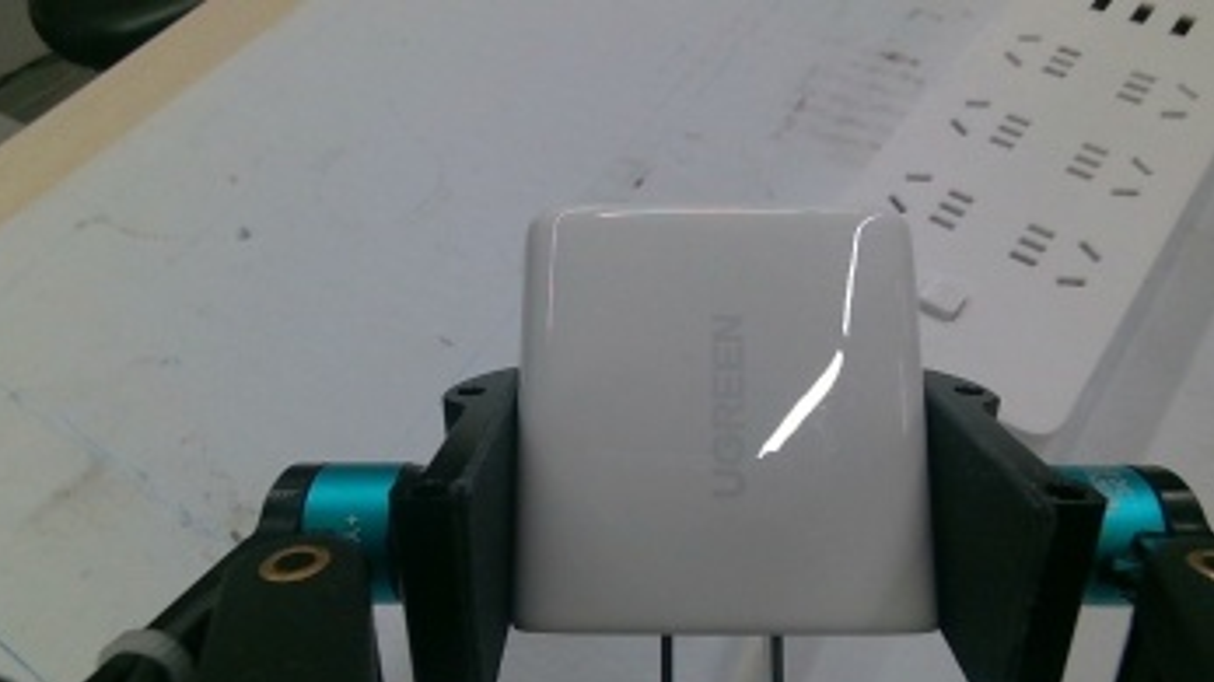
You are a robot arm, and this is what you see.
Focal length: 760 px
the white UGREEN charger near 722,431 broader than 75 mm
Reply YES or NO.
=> NO.
